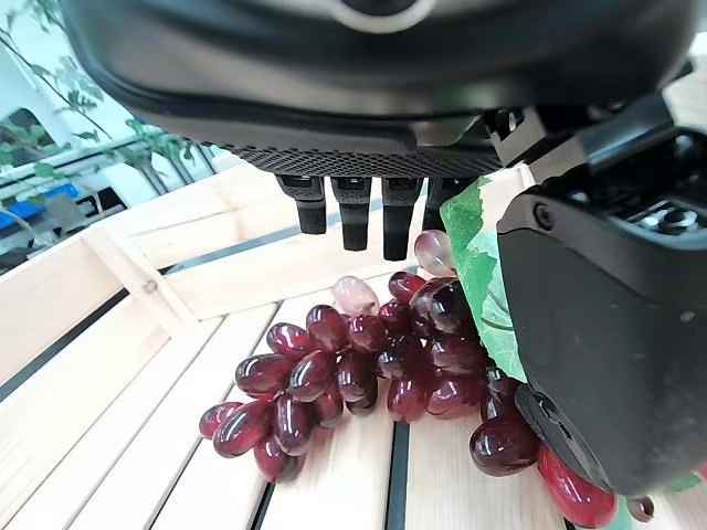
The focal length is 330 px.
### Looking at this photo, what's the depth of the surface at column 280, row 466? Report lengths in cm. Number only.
17.0

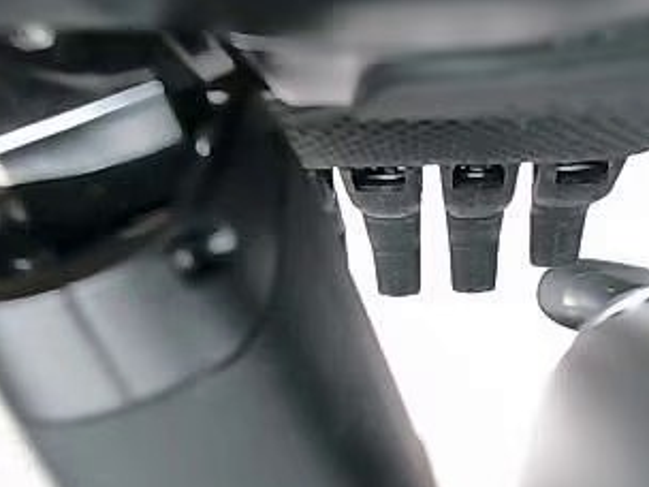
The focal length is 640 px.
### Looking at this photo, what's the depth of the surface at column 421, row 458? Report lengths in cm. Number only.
8.2

